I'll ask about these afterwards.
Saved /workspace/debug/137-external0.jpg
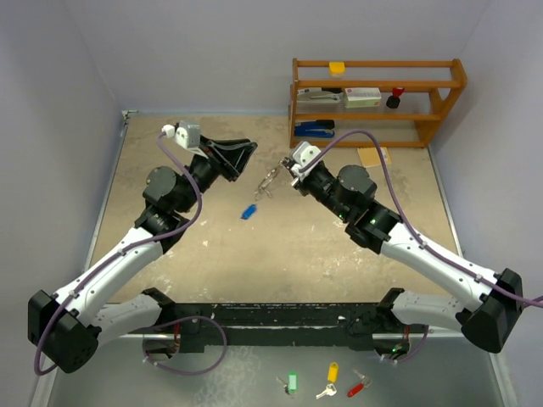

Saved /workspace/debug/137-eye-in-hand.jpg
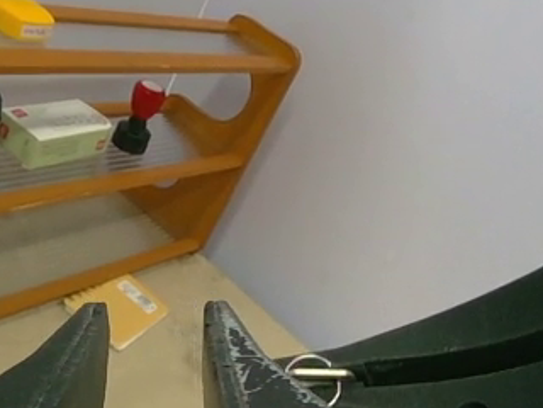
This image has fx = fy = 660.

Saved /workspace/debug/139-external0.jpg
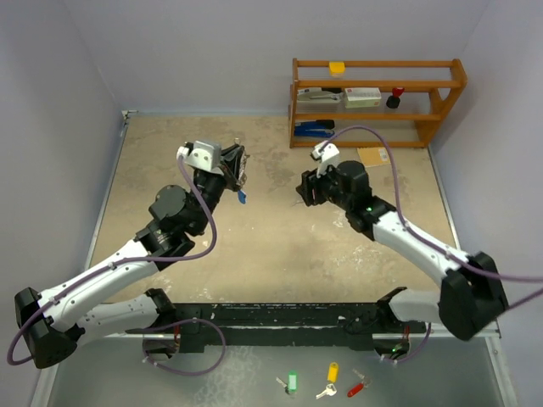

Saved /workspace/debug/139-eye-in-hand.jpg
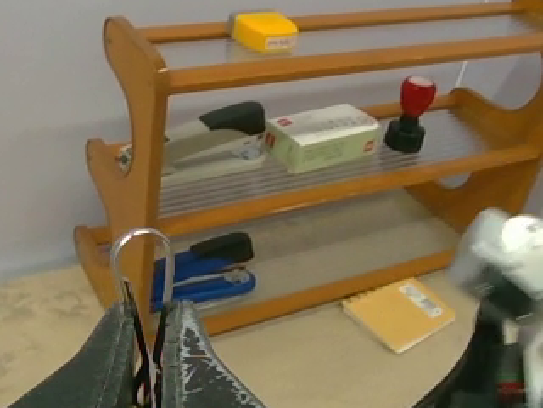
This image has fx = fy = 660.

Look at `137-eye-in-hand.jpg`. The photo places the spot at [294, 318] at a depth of 89.6 cm.
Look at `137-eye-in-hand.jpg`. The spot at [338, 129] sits 82.6 cm from the camera.
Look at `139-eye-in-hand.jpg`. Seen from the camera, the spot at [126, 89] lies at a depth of 50.4 cm.
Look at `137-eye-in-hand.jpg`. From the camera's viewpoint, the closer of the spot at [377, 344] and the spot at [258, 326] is the spot at [377, 344].
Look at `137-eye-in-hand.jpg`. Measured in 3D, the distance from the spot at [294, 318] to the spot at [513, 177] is 33.2 cm.
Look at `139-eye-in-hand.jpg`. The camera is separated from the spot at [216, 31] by 55.9 cm.
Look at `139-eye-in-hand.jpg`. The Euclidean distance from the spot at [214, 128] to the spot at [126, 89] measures 12.2 cm.
